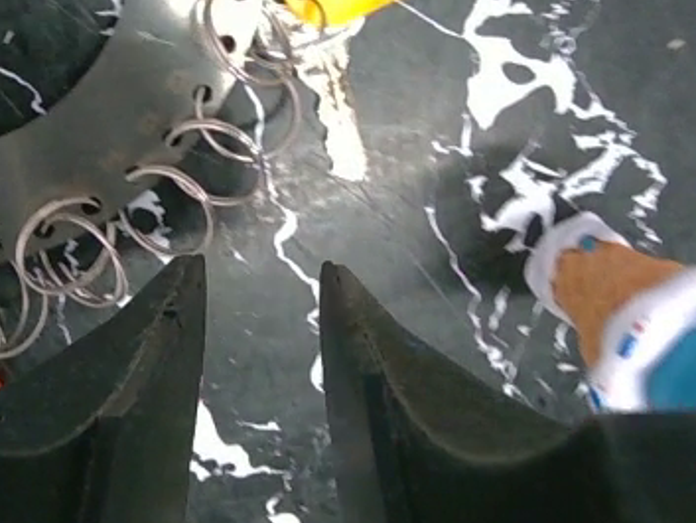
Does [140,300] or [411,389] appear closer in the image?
[411,389]

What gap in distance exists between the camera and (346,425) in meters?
0.104

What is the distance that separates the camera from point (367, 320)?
0.111m

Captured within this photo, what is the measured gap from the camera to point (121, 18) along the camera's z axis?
14.7cm

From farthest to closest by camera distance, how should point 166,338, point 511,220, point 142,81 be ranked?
point 511,220 > point 142,81 > point 166,338

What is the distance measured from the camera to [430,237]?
0.643 feet

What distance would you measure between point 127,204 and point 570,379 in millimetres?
138

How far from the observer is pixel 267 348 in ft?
0.640

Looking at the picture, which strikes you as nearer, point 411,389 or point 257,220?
point 411,389

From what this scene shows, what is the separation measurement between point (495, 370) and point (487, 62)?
0.087 m

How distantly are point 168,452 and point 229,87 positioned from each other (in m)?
0.086

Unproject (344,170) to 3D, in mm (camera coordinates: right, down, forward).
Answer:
(-1, -21, 180)

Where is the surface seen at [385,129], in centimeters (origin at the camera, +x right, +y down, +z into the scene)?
(0.8, -3.1, 17.9)

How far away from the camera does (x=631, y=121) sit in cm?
20.0

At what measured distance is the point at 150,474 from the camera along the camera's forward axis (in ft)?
0.286

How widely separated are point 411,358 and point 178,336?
1.33 inches

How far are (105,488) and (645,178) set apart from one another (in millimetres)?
181

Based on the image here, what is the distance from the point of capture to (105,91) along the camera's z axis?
0.153m

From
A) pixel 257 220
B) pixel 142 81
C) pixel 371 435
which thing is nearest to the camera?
pixel 371 435

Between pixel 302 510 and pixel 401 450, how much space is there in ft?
0.543

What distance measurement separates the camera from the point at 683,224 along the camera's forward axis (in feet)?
0.721

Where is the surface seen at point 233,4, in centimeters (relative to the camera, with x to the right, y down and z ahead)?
(-2.3, -5.2, 15.1)

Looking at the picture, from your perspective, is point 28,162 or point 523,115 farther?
point 523,115
